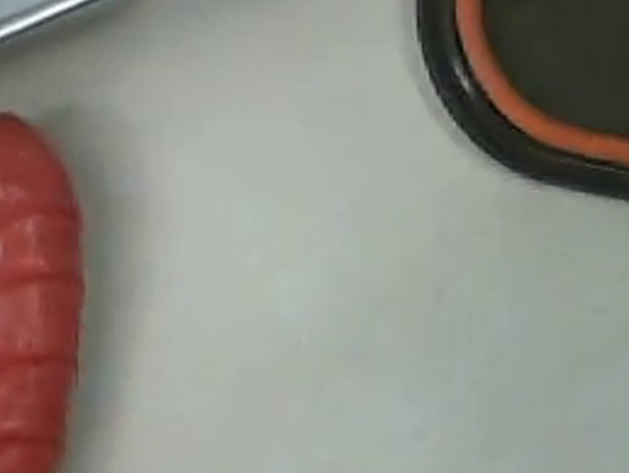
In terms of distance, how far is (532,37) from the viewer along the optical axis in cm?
30.6

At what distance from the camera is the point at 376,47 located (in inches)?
11.72

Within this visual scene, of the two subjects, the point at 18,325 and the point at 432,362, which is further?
the point at 432,362

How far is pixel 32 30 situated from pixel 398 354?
0.389ft

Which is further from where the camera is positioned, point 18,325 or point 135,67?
point 135,67

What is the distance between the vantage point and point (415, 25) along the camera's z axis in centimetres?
30.2

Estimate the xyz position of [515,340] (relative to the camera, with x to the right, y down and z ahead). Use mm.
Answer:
(50, 26, 293)

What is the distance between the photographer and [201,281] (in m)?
0.271

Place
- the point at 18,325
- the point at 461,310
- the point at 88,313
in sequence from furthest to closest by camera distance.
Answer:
the point at 461,310 → the point at 88,313 → the point at 18,325

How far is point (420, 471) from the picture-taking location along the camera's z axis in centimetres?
27.8

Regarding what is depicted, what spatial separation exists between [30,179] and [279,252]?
6.6 centimetres

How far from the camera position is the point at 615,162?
301 mm

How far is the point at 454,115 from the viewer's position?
0.299 m

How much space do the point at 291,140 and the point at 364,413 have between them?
67 mm

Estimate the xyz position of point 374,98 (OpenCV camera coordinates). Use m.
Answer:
(0.015, -0.034, 0.294)

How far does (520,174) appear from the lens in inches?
11.92

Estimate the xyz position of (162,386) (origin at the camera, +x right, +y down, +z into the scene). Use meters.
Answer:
(-0.033, 0.033, 0.263)

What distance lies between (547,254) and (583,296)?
0.047 ft

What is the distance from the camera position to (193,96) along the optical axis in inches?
11.02

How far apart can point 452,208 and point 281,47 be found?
0.057m

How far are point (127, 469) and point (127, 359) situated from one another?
0.024 metres

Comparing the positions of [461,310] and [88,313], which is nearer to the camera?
[88,313]

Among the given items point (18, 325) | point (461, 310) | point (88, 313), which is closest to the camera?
point (18, 325)
